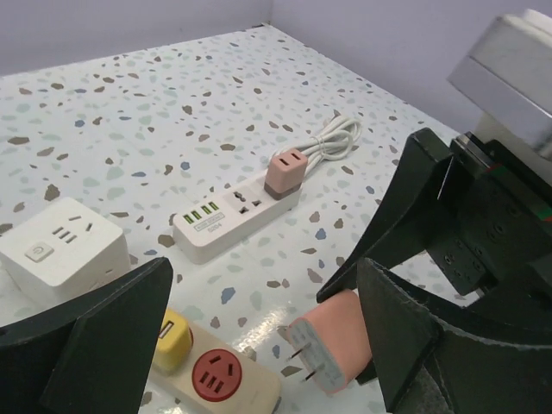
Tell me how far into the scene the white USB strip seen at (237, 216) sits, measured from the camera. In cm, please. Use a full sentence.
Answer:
The range from the camera to the white USB strip seen at (237, 216) is 35.2 cm.
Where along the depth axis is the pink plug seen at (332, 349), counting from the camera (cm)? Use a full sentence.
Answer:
In this image, the depth of the pink plug seen at (332, 349) is roughly 17.2 cm.
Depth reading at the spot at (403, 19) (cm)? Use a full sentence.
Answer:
The spot at (403, 19) lies at roughly 64.9 cm from the camera.
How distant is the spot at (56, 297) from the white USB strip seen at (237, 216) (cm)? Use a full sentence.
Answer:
The 3D distance between the white USB strip seen at (237, 216) and the spot at (56, 297) comes to 17.7 cm.
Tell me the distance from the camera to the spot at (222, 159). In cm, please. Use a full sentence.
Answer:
The spot at (222, 159) appears at a camera distance of 45.2 cm.
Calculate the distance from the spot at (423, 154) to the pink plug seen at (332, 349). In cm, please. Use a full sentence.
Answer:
Measured point to point, the spot at (423, 154) and the pink plug seen at (332, 349) are 10.6 cm apart.
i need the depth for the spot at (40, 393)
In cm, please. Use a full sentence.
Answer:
From the lens, the spot at (40, 393) is about 6.7 cm away.
